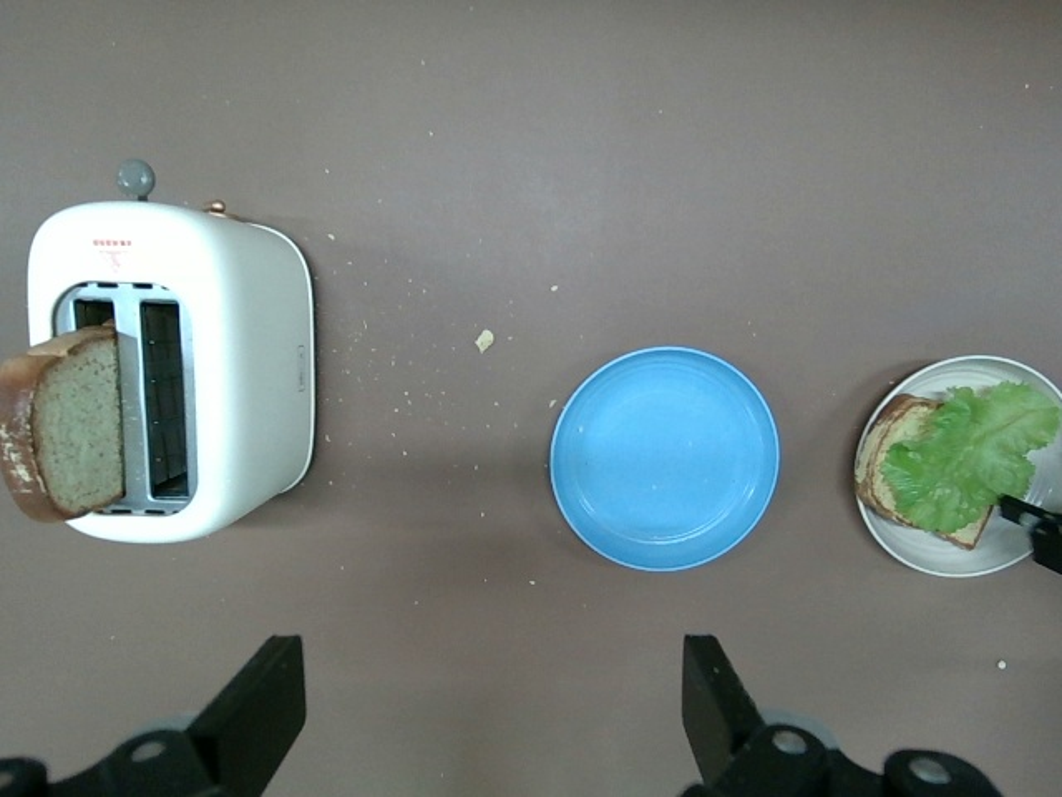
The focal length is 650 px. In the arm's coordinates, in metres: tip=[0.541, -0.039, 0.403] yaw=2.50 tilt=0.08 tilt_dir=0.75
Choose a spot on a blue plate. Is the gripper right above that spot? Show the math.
Blue plate: pixel (666, 439)
Where the gripper would land: (531, 397)
Error right in the picture ≈ 0.119 m
Error up in the picture ≈ -0.039 m
Picture right, in the arm's axes = (cos(yaw), sin(yaw)) = (cos(2.50), sin(2.50)) = (-0.801, 0.598)
Picture up, in the arm's axes = (-sin(yaw), cos(yaw)) = (-0.598, -0.801)
Move = error right * picture right + error up * picture up = 0.119 * (-0.801, 0.598) + (-0.039) * (-0.598, -0.801) = (-0.072, 0.102) m
Target = tip + move = (0.541, -0.039) + (-0.072, 0.102) = (0.469, 0.063) m
Distance to move = sqrt((-0.072)^2 + 0.102^2) = 0.125 m
Lined up (within 0.02 m)? 0.125 >= 0.02, so no
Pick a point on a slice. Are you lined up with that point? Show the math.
Slice: pixel (60, 397)
Where the gripper would land: (531, 397)
Error right in the picture ≈ -0.260 m
Error up in the picture ≈ 0.038 m
Picture right, in the arm's axes = (cos(yaw), sin(yaw)) = (cos(2.50), sin(2.50)) = (-0.801, 0.598)
Picture up, in the arm's axes = (-sin(yaw), cos(yaw)) = (-0.598, -0.801)
Move = error right * picture right + error up * picture up = -0.260 * (-0.801, 0.598) + 0.038 * (-0.598, -0.801) = (0.186, -0.186) m
Target = tip + move = (0.541, -0.039) + (0.186, -0.186) = (0.727, -0.225) m
Distance to move = sqrt(0.186^2 + (-0.186)^2) = 0.263 m
Lined up (within 0.02 m)? 0.263 >= 0.02, so no
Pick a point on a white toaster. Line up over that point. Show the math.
White toaster: pixel (204, 294)
Where the gripper would land: (531, 397)
Error right in the picture ≈ -0.199 m
Error up in the picture ≈ 0.095 m
Picture right, in the arm's axes = (cos(yaw), sin(yaw)) = (cos(2.50), sin(2.50)) = (-0.801, 0.598)
Picture up, in the arm's axes = (-sin(yaw), cos(yaw)) = (-0.598, -0.801)
Move = error right * picture right + error up * picture up = -0.199 * (-0.801, 0.598) + 0.095 * (-0.598, -0.801) = (0.103, -0.195) m
Target = tip + move = (0.541, -0.039) + (0.103, -0.195) = (0.644, -0.234) m
Distance to move = sqrt(0.103^2 + (-0.195)^2) = 0.221 m
Lined up already (within 0.02 m)? 0.221 >= 0.02, so no
